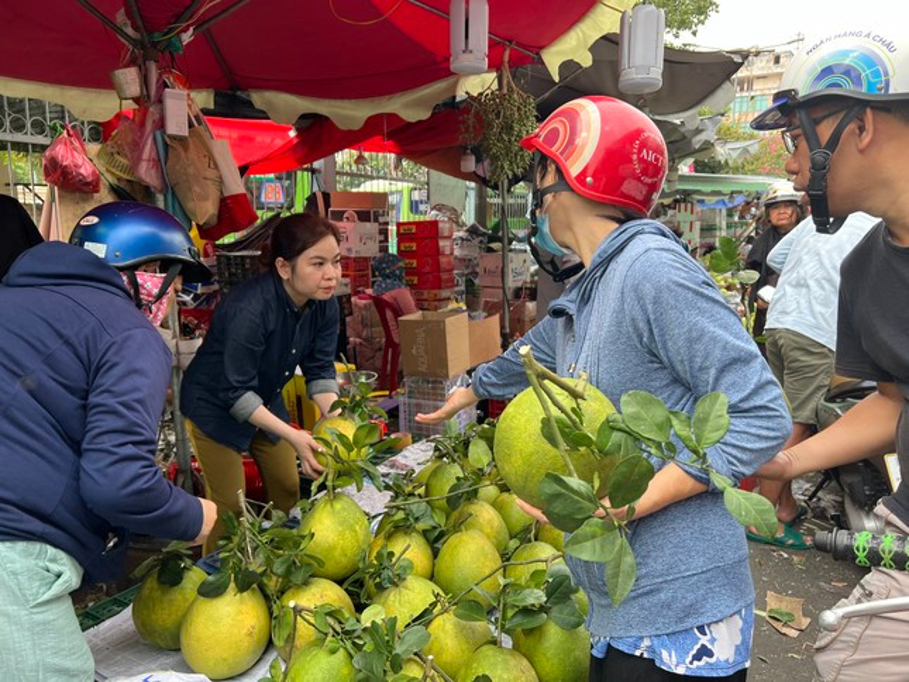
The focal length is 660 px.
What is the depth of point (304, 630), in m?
1.628
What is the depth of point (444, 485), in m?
2.137
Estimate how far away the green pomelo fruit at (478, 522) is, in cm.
198.3
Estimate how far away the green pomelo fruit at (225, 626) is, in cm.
159.4
